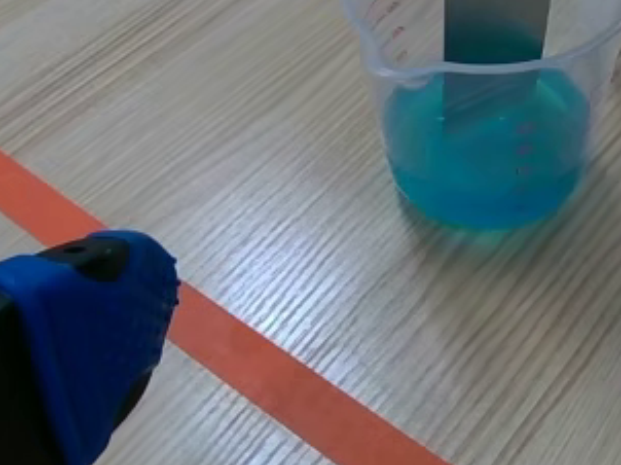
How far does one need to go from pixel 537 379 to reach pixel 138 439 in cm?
12.4

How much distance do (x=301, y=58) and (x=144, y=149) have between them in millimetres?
79

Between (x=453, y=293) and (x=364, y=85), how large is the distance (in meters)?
0.12

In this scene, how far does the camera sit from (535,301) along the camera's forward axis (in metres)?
0.26

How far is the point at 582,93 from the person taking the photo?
0.781 feet

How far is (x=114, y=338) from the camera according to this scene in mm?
102

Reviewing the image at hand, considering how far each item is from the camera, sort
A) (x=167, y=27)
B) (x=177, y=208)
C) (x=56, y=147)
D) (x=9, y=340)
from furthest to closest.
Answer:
(x=167, y=27), (x=56, y=147), (x=177, y=208), (x=9, y=340)

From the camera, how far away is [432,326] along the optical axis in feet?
0.86

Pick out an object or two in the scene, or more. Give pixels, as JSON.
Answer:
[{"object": "clear beaker", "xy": [492, 73]}]

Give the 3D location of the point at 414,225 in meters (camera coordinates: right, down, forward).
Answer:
(0.038, -0.003, 0.290)

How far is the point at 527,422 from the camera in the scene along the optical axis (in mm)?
234

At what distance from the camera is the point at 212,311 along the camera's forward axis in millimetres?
282

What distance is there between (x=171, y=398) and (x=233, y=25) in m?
0.19

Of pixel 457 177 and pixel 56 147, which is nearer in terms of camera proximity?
pixel 457 177

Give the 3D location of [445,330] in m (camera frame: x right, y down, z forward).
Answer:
(0.044, 0.032, 0.260)

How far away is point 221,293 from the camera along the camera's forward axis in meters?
0.29

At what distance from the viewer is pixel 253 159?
32.7cm

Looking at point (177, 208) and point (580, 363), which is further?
point (177, 208)
